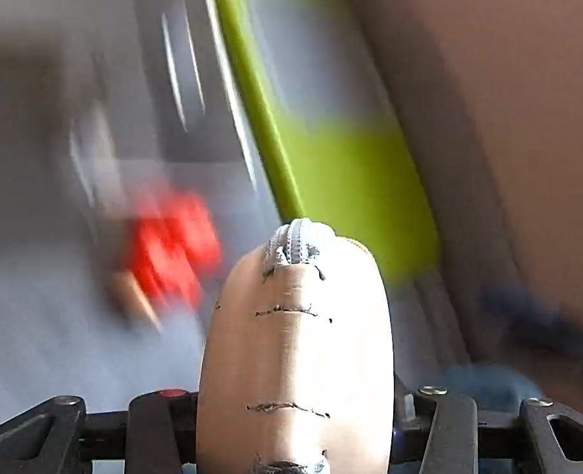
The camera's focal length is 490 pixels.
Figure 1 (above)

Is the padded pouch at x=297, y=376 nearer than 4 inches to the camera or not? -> Yes
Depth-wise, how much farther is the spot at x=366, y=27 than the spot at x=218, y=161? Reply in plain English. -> 6.9 inches, approximately.
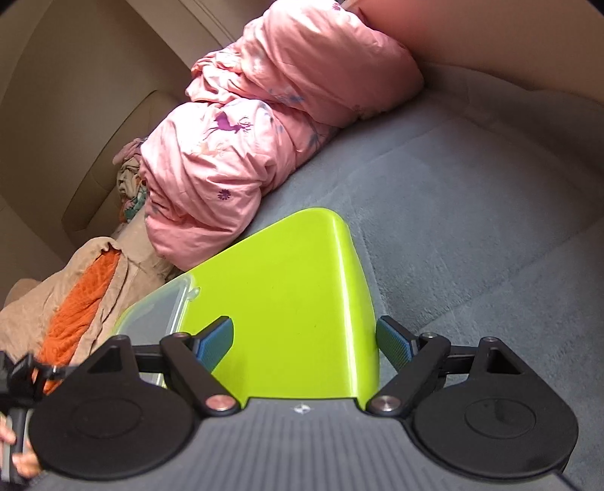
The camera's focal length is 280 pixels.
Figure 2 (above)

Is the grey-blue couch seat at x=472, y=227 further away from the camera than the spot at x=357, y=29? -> No
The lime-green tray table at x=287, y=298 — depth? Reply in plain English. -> I'd estimate 6.9 inches.
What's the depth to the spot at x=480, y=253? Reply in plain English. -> Around 9.5 inches.
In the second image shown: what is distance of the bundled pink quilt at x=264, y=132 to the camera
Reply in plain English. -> It's about 22.0 inches away.
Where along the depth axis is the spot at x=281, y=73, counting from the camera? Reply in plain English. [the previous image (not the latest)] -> 18.5 inches or so.
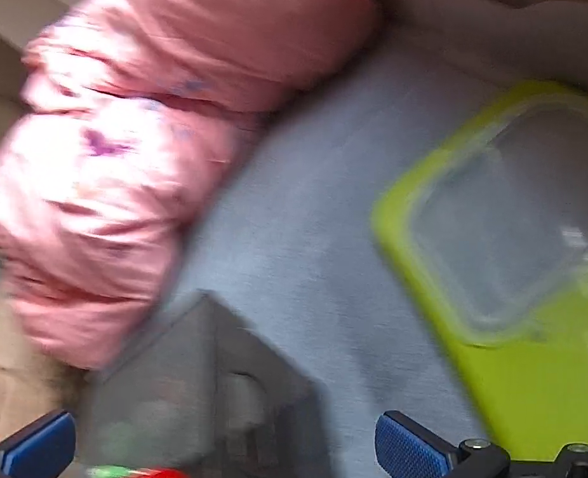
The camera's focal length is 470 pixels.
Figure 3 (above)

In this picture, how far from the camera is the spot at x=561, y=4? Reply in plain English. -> Around 12.2 inches.
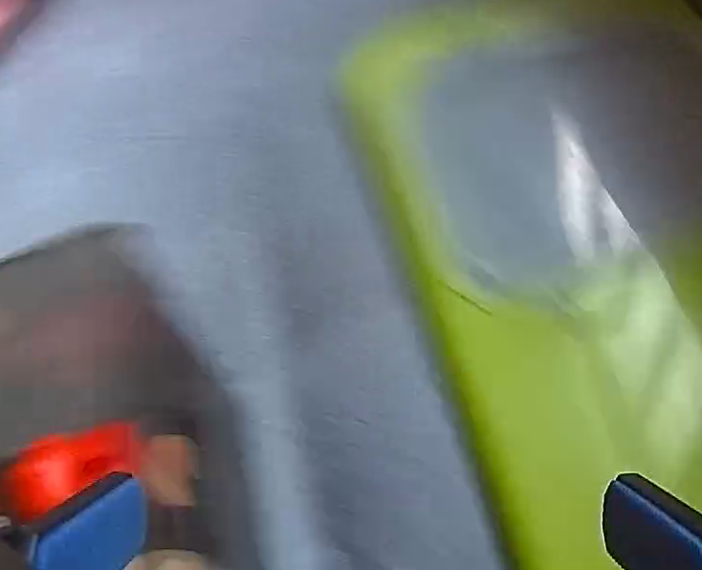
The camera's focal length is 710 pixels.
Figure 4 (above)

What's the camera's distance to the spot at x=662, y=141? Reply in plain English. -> About 14.4 inches.
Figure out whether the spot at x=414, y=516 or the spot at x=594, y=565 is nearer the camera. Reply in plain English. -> The nearer one is the spot at x=594, y=565.
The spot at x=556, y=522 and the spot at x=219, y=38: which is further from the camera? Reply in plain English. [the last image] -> The spot at x=219, y=38.
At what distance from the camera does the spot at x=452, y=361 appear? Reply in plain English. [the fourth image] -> Close to 13.2 inches.
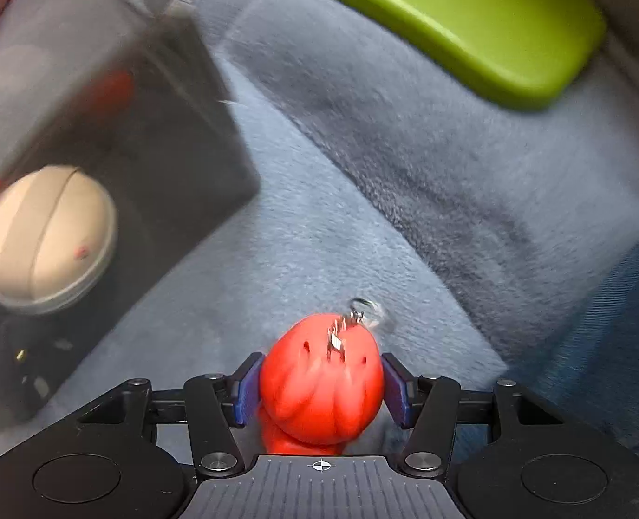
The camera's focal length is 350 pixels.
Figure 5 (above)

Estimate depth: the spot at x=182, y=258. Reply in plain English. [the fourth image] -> I'd say 17.7 inches.
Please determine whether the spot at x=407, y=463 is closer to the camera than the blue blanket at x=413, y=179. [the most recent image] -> Yes
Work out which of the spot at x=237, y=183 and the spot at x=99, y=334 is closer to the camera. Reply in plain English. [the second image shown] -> The spot at x=237, y=183 is nearer the lens.
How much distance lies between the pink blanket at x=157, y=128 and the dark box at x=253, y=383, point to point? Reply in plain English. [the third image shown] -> I'd say 19.3 inches.
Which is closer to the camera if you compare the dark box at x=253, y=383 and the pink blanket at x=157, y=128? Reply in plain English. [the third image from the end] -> The dark box is nearer.
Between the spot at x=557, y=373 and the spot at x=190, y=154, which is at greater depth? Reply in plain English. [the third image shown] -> I think the spot at x=190, y=154.
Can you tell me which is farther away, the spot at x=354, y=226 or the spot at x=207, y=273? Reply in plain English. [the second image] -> That would be the spot at x=354, y=226.
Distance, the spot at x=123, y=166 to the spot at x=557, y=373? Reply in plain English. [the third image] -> It comes to 22.9 inches.
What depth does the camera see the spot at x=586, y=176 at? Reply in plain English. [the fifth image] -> Somewhere near 7.4 inches.
